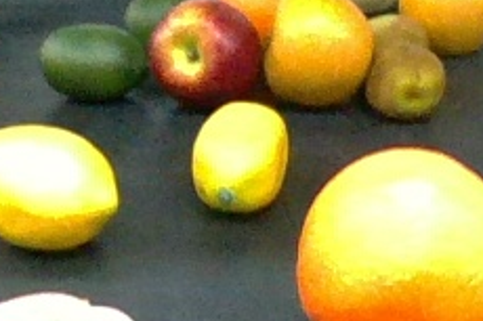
<question>Does a 10 centimetres opening suffice to grasp the smaller yellow oval fruit at [242, 156] across its width? Answer yes or no.</question>
<answer>yes</answer>
<question>Along the viewing direction, how far away is the smaller yellow oval fruit at [242, 156] (cm)?</question>
<answer>Along the camera's viewing axis, the smaller yellow oval fruit at [242, 156] is 47.0 centimetres out.</answer>
<question>how far away is the lemon at [40, 185] from the camera in this shot
Report lengths in cm.</question>
<answer>The distance from the camera to the lemon at [40, 185] is 42.4 centimetres.</answer>
